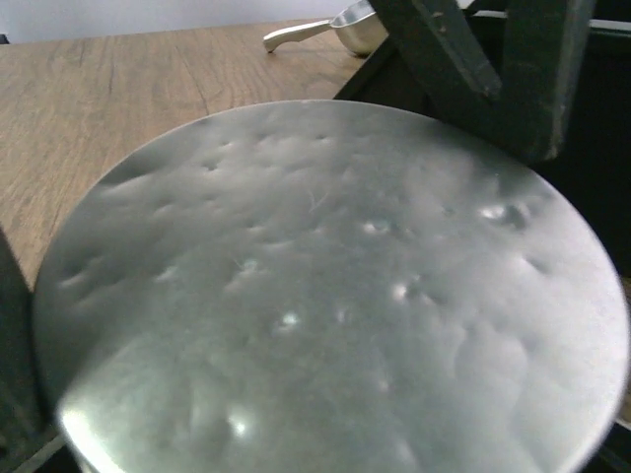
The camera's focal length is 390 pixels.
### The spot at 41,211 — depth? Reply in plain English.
I'd estimate 6.9 in.

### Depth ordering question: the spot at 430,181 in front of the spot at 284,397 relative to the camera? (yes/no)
No

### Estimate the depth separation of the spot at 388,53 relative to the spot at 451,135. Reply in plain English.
Something like 2.3 in.

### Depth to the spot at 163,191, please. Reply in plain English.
Around 2.6 in.

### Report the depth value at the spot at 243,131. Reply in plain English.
The camera is 3.1 in from the spot at 243,131.

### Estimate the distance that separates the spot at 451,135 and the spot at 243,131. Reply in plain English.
About 1.7 in.

